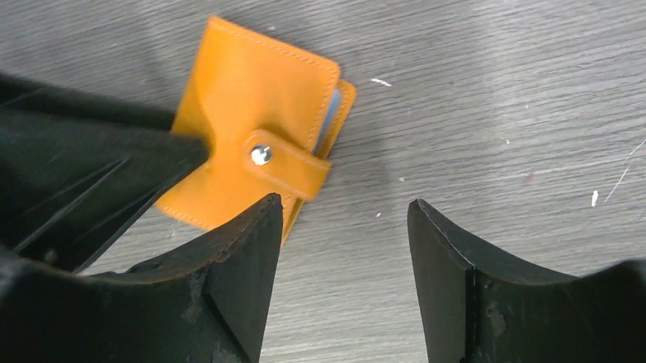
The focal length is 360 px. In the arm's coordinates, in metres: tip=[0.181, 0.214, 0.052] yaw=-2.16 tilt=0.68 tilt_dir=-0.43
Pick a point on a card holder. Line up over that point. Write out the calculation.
Card holder: at (266, 115)
Spot straight below the gripper: (357, 179)
Gap right in the picture ≈ -0.042 m
Gap up in the picture ≈ 0.036 m
Picture right, in the arm's axes = (cos(yaw), sin(yaw)) = (cos(-2.16), sin(-2.16)) = (-0.556, -0.831)
Picture up, in the arm's axes = (-sin(yaw), cos(yaw)) = (0.831, -0.556)
Move = gap right × picture right + gap up × picture up = -0.042 × (-0.556, -0.831) + 0.036 × (0.831, -0.556) = (0.053, 0.015) m
New position = tip + move = (0.181, 0.214) + (0.053, 0.015) = (0.234, 0.229) m
Length of the move = √(0.053² + 0.015²) = 0.055 m
Lined up to begin with (within 0.02 m)? 0.055 ≥ 0.02, so no
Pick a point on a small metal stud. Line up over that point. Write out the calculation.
Small metal stud: at (261, 154)
Spot straight below the gripper: (357, 179)
Gap right in the picture ≈ -0.043 m
Gap up in the picture ≈ 0.017 m
Picture right, in the arm's axes = (cos(yaw), sin(yaw)) = (cos(-2.16), sin(-2.16)) = (-0.556, -0.831)
Picture up, in the arm's axes = (-sin(yaw), cos(yaw)) = (0.831, -0.556)
Move = gap right × picture right + gap up × picture up = -0.043 × (-0.556, -0.831) + 0.017 × (0.831, -0.556) = (0.038, 0.026) m
New position = tip + move = (0.181, 0.214) + (0.038, 0.026) = (0.219, 0.240) m
Length of the move = √(0.038² + 0.026²) = 0.046 m
Lined up to begin with (within 0.02 m)? 0.046 ≥ 0.02, so no
